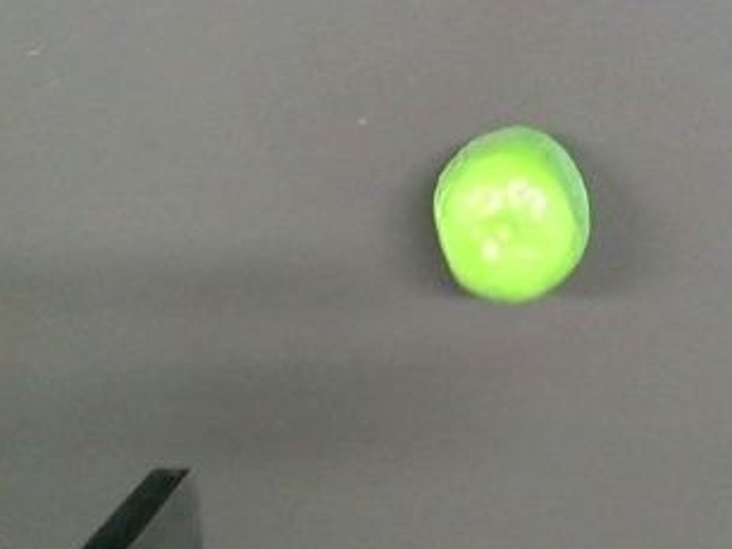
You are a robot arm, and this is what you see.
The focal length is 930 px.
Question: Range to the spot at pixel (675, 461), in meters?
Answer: 0.475

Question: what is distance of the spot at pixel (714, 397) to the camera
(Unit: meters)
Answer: 0.463

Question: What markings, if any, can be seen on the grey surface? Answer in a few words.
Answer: Mostly plain, with tiny pale specks

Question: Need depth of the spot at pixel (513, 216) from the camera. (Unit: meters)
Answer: 0.385

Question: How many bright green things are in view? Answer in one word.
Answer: One

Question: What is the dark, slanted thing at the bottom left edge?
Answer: It looks like part of the gripper holding the camera.

